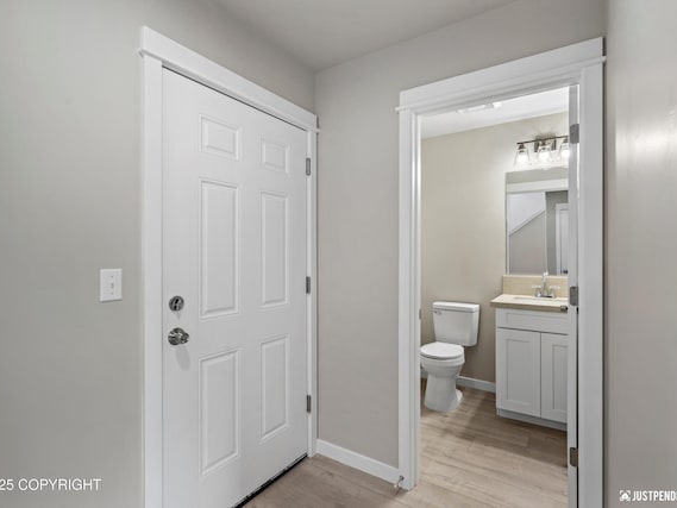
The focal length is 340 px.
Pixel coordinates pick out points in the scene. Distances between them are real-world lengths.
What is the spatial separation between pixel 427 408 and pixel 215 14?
9.94 ft

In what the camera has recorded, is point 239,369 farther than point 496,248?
No

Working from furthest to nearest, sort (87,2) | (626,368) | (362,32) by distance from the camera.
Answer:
(362,32)
(87,2)
(626,368)

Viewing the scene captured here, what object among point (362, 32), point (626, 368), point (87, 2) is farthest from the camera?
point (362, 32)

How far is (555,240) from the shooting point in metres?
2.97

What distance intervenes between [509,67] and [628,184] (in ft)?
3.29

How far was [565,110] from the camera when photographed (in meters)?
2.83

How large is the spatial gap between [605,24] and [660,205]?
1.34 m

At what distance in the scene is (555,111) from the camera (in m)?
2.88

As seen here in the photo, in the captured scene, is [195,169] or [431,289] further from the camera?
[431,289]

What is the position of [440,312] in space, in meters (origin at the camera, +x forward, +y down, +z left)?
(3.29, 0.57, -1.00)

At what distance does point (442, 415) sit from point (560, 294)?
1.45 meters

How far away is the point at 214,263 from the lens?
167cm

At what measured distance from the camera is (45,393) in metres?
1.16

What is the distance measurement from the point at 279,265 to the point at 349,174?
2.34 feet

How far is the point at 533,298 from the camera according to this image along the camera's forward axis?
2929 mm

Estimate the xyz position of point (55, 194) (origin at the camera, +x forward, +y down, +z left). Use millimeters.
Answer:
(1179, -198, 939)

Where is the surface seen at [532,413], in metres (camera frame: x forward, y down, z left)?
(2.53, 1.20, -1.46)

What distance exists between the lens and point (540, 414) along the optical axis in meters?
2.49

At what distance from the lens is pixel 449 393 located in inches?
111

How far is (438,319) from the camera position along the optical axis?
10.9 feet

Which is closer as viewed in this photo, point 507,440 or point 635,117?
point 635,117

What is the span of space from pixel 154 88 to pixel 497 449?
2793 millimetres
